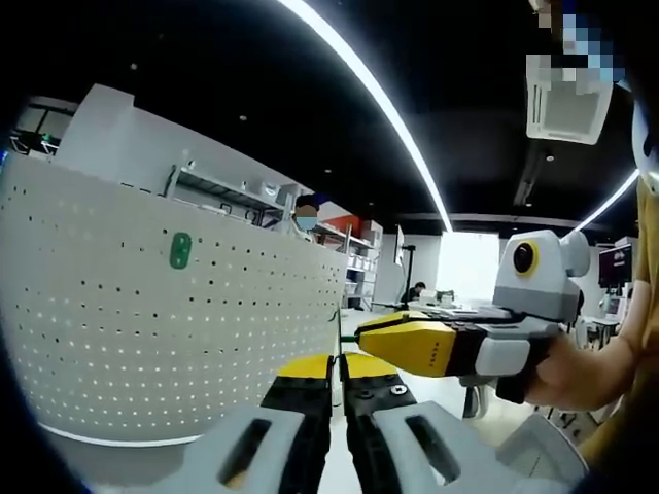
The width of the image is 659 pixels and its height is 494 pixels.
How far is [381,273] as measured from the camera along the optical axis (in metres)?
5.459

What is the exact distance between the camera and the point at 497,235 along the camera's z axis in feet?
14.881

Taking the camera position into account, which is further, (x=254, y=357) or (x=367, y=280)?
(x=367, y=280)

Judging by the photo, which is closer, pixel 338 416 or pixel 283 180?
pixel 338 416

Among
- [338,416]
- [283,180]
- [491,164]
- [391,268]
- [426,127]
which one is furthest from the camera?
[391,268]

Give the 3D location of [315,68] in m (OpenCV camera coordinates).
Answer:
(-0.158, -1.683, 1.470)

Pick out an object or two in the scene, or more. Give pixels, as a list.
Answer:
- person (307,215)
- white perforated board (134,329)
- hook assembly (340,338)

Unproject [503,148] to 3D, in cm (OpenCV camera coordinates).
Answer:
(221.8, -134.3, 194.7)

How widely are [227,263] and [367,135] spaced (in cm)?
269.5

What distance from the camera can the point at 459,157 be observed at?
248.8 cm

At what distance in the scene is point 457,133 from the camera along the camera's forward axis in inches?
79.62

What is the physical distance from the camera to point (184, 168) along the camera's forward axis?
1663 millimetres

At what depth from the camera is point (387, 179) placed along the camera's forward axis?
349.6 centimetres

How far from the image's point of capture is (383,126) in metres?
2.222

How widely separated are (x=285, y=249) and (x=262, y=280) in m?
0.067

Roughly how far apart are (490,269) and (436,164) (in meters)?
3.445

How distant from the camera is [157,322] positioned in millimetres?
191

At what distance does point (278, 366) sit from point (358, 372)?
342 mm
